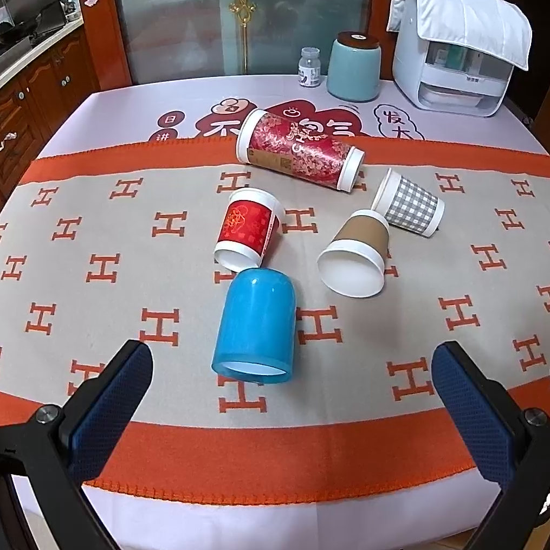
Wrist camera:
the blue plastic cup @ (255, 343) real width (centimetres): 7
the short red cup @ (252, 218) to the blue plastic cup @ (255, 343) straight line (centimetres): 15
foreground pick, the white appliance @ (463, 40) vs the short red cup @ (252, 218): short red cup
